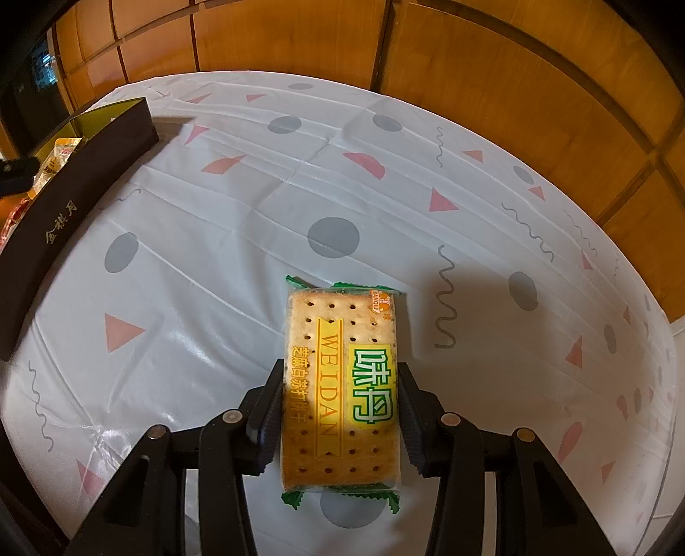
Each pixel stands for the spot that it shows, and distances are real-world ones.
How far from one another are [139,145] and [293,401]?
10.38 inches

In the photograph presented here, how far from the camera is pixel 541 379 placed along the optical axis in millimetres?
129

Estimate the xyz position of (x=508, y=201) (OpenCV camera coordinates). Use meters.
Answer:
(0.155, -0.089, 0.194)

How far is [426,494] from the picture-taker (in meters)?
0.098

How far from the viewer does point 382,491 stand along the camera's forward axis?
0.277ft

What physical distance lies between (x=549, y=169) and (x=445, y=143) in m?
0.180

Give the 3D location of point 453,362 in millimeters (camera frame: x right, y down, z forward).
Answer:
(60, 35, 129)

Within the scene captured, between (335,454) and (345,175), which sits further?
(345,175)

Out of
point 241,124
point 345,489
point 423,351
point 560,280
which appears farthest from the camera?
point 241,124

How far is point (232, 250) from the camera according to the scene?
0.460ft

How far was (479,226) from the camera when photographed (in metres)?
0.173

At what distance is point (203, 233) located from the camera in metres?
0.142

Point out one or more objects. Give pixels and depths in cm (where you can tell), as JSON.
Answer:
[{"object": "green-edged cracker packet", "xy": [343, 342], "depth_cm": 10.9}, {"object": "wooden panelled wall", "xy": [514, 86]}, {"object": "patterned tablecloth", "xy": [214, 257], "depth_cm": 13.7}]

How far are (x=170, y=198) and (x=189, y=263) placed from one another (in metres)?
0.065

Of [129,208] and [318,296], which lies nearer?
[318,296]

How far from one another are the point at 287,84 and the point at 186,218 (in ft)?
0.805

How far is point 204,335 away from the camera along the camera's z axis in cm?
11.9

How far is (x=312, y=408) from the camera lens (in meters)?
0.095
